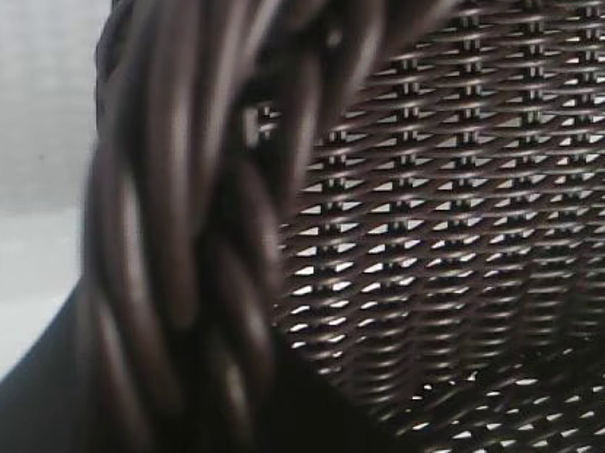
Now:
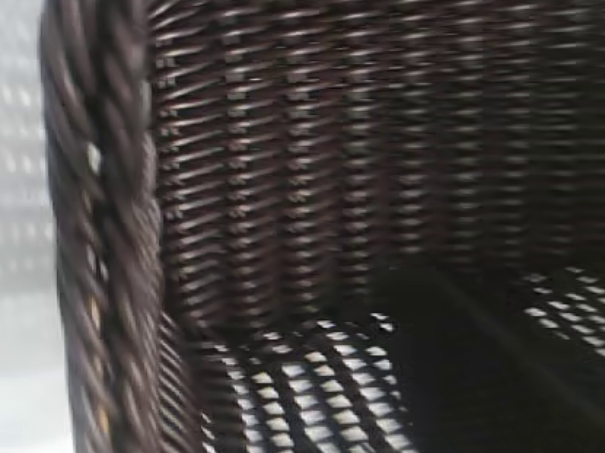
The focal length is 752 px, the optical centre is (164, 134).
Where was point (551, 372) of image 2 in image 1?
on the gripper
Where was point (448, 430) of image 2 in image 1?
on the gripper
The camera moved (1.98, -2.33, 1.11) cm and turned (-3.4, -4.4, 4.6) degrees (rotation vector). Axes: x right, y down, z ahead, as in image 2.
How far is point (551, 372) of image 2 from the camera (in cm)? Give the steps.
Match in image 1: it moves with the camera, so can't triangulate
Depth by eye ≈ 8.7 cm
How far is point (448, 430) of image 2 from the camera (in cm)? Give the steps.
Match in image 1: it moves with the camera, so can't triangulate
Depth by eye ≈ 10.9 cm
